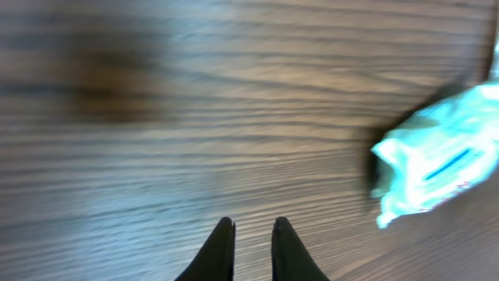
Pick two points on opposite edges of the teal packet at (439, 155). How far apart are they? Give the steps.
True span ≈ 6.4 cm
Edges: (419, 111), (457, 194)
Span in the image = √((457 - 419)² + (194 - 111)²) = 91 px
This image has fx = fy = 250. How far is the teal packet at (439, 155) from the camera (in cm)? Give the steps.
Depth = focal length · true span / span in the image = 250 · 6.4 / 91 = 17.6 cm
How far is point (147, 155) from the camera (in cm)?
12.4
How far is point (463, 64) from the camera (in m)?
0.20
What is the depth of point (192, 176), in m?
0.14
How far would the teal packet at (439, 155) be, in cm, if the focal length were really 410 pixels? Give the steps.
Depth = focal length · true span / span in the image = 410 · 6.4 / 91 = 28.8 cm
